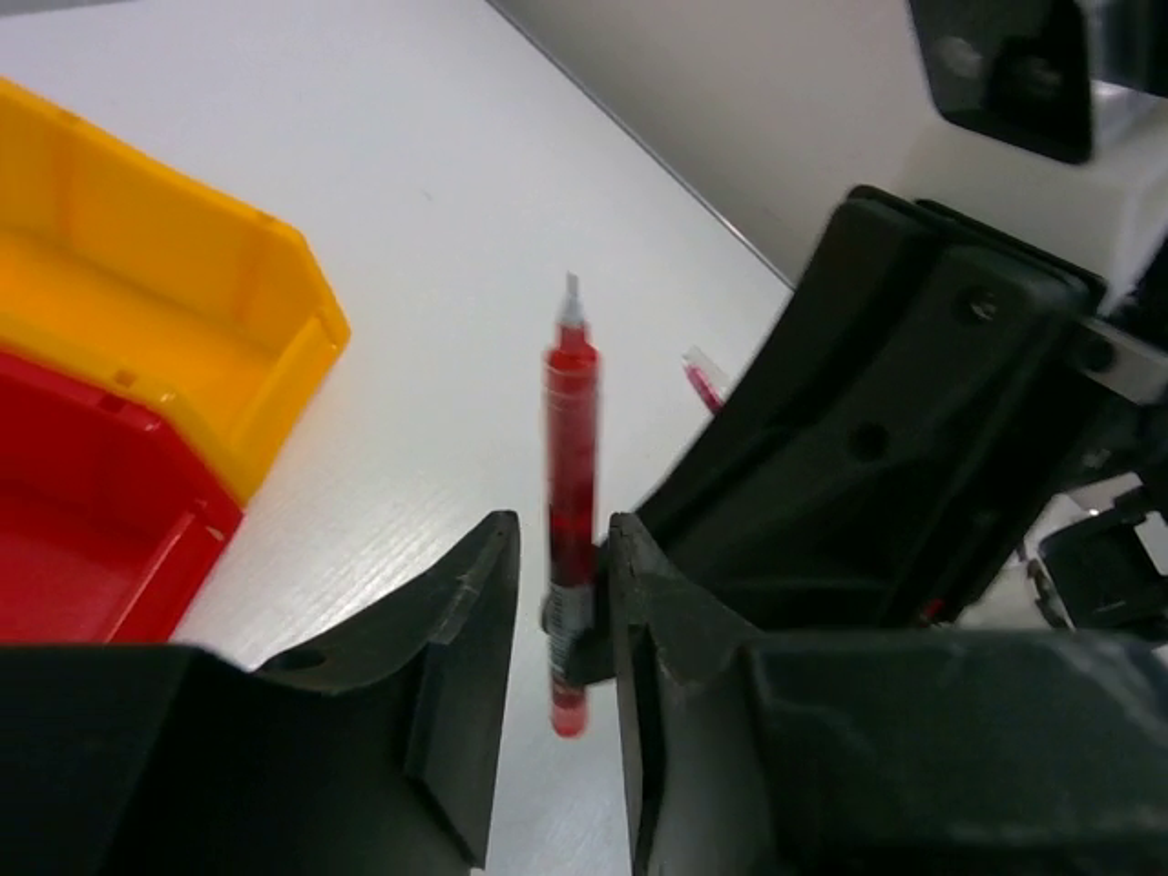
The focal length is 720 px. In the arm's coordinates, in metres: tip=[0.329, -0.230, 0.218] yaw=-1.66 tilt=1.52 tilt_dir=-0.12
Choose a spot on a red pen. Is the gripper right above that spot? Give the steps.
Red pen: pixel (573, 360)
Spot straight below the gripper: (561, 525)
Offset right in the image ≈ -0.017 m
Offset up in the image ≈ 0.004 m
Image right, in the arm's axes = (cos(yaw), sin(yaw)) = (cos(-1.66), sin(-1.66)) = (-0.089, -0.996)
Image up, in the arm's axes = (-sin(yaw), cos(yaw)) = (0.996, -0.089)
Move = offset right × image right + offset up × image up = -0.017 × (-0.089, -0.996) + 0.004 × (0.996, -0.089) = (0.005, 0.017) m
Target = tip + move = (0.329, -0.230) + (0.005, 0.017) = (0.334, -0.213) m
Length of the move = √(0.005² + 0.017²) = 0.018 m
Lined up (within 0.02 m)? 0.018 < 0.02, so yes
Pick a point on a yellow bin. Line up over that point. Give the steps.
Yellow bin: pixel (148, 283)
Spot straight below the gripper: (561, 525)
Offset right in the image ≈ -0.141 m
Offset up in the image ≈ 0.209 m
Image right, in the arm's axes = (cos(yaw), sin(yaw)) = (cos(-1.66), sin(-1.66)) = (-0.089, -0.996)
Image up, in the arm's axes = (-sin(yaw), cos(yaw)) = (0.996, -0.089)
Move = offset right × image right + offset up × image up = -0.141 × (-0.089, -0.996) + 0.209 × (0.996, -0.089) = (0.221, 0.122) m
Target = tip + move = (0.329, -0.230) + (0.221, 0.122) = (0.550, -0.108) m
Length of the move = √(0.221² + 0.122²) = 0.252 m
Already lined up (within 0.02 m)? 0.252 ≥ 0.02, so no
